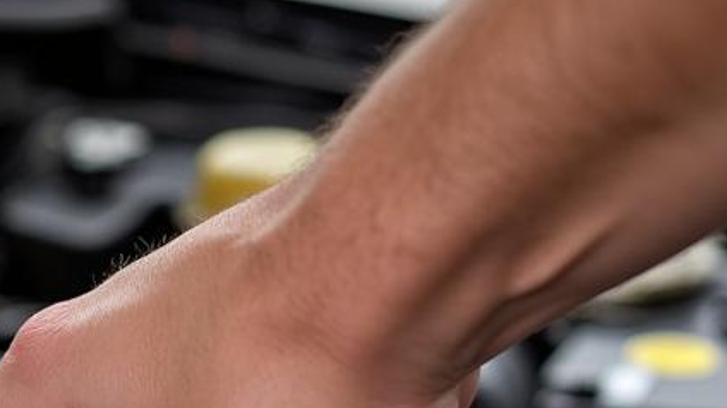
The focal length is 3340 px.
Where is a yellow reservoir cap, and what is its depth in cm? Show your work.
Location: (242, 167)
Endpoints: (180, 204), (309, 132)
Apparent span = √((309 - 180)² + (204 - 132)²) = 148 px
Physical span ≈ 6.0 cm
Depth = focal length · physical span / apparent span = 3340 · 6.0 / 148 = 135.4 cm
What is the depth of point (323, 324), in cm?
81.5
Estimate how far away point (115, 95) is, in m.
1.615
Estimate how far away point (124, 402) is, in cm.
86.7
